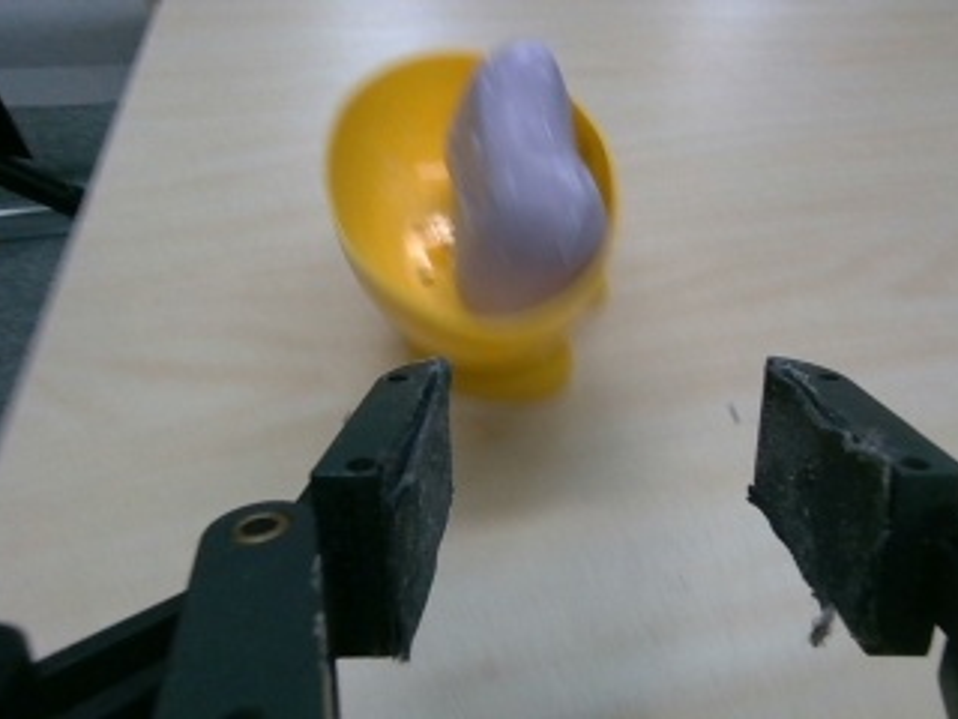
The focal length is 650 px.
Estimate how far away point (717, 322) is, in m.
0.221
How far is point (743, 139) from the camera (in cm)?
30.0
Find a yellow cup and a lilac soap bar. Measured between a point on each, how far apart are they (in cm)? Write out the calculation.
Yellow cup: at (387, 184), depth: about 20.1 cm
Lilac soap bar: at (528, 202), depth: about 14.8 cm
Difference in the image plane: about 4.9 cm
Depth difference = 20.1 - 14.8 = 5.3 cm
Distance = sqrt(difference in the image plane^2 + depth difference^2) = sqrt(4.9^2 + 5.3^2) = 7.2 cm
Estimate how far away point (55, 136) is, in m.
1.513
